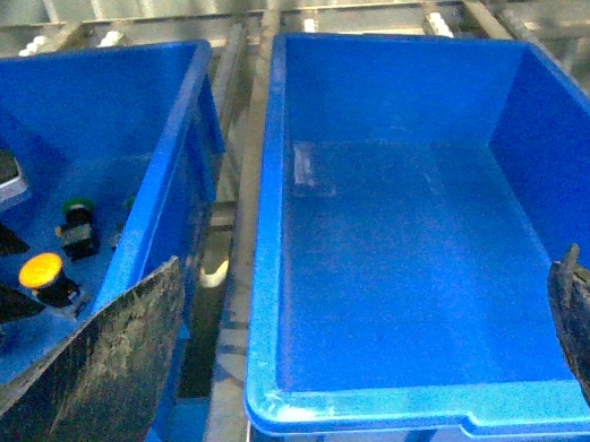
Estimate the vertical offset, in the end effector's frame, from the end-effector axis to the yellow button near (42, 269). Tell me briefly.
You'd move 0.212 m down.

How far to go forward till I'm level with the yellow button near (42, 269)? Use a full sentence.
The yellow button near (42, 269) lies ahead of the gripper tips, along the gripper axis, by 0.238 m.

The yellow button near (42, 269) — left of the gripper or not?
yes

